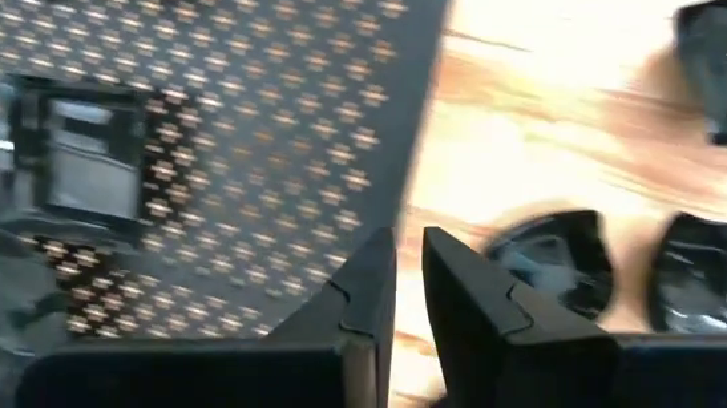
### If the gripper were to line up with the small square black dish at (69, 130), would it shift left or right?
left

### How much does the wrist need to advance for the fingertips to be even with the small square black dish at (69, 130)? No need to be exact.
around 8 centimetres

